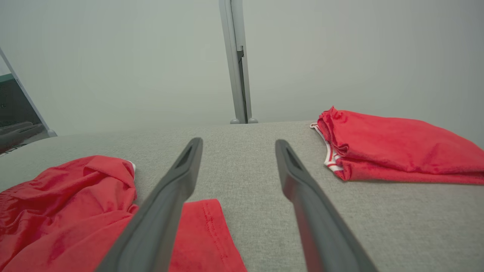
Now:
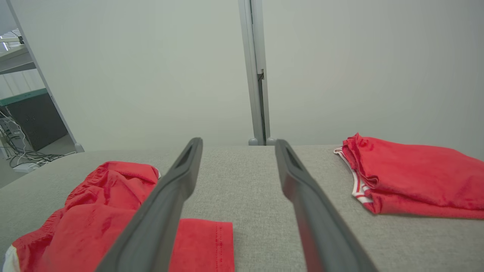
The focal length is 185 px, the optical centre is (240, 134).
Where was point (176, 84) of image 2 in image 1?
[151, 63]
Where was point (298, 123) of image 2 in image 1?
[279, 102]
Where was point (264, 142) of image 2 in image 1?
[246, 122]
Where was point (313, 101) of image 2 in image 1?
[294, 80]
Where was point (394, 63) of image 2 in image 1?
[373, 39]
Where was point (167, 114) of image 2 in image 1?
[144, 95]
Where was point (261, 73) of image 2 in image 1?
[240, 50]
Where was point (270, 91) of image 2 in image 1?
[250, 69]
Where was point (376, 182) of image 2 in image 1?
[346, 150]
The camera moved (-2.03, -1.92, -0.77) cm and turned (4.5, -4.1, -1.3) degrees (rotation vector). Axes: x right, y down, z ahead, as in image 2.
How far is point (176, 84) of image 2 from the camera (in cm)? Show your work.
Same point in image 1: (151, 63)
Lens distortion: small
Corrected for the turn = (151, 63) rotated by (-4.5, 4.1, 1.3) degrees = (170, 79)
Shift in x = 170 - 176 = -6 px, too small to triangulate
Depth by eye ≈ 71.8 cm
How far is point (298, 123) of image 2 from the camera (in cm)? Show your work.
Same point in image 1: (279, 102)
Lens distortion: small
Corrected for the turn = (279, 102) rotated by (-4.5, 4.1, 1.3) degrees = (293, 117)
Shift in y = 117 - 123 = -6 px, too small to triangulate
Depth by eye ≈ 68.5 cm
